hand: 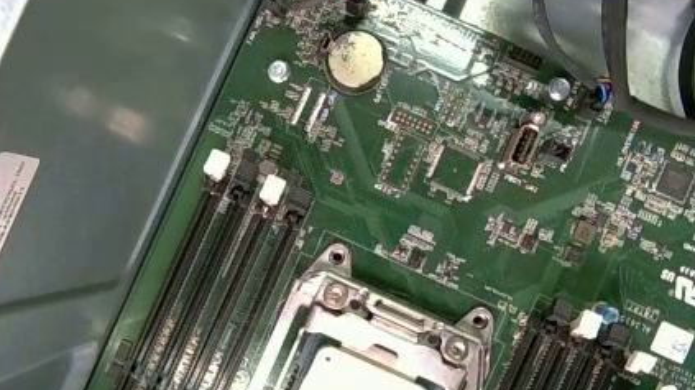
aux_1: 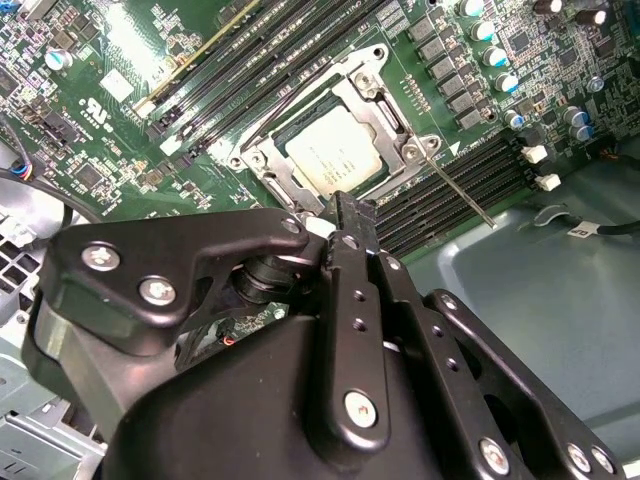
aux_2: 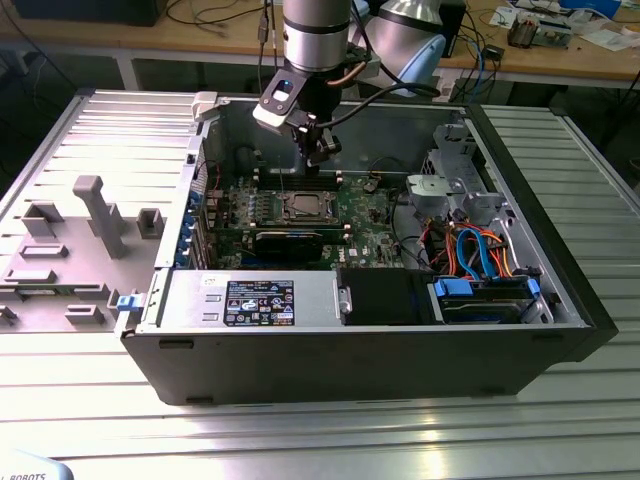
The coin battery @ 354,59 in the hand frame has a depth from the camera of 22.9cm.
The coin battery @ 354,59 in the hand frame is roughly 2.1cm across.
